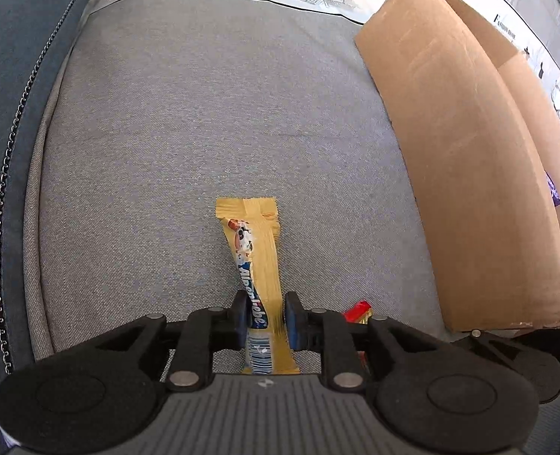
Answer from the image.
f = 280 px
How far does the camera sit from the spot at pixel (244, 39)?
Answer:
21.9 centimetres
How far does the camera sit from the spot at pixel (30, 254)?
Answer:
12.1 centimetres
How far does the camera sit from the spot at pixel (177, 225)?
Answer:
16.2 centimetres
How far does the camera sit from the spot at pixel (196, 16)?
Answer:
21.0 centimetres
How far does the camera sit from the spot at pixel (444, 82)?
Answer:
18.4 centimetres
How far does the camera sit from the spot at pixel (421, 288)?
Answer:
22.0 centimetres
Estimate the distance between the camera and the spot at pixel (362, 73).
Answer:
25.8 centimetres
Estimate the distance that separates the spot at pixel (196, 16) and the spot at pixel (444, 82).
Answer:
24.2 centimetres
